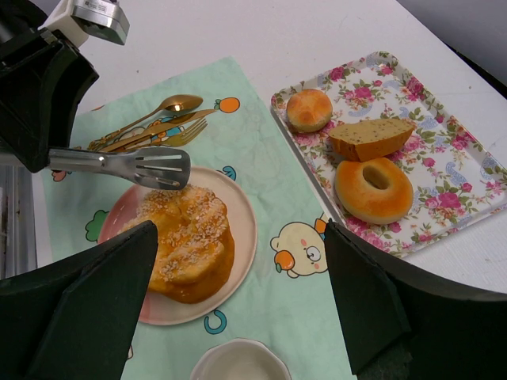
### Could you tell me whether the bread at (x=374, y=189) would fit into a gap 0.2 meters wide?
Yes.

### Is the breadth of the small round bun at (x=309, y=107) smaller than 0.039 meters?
No.

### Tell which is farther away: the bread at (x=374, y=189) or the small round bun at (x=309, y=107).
The small round bun.

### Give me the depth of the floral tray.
Approx. 0.392 meters.

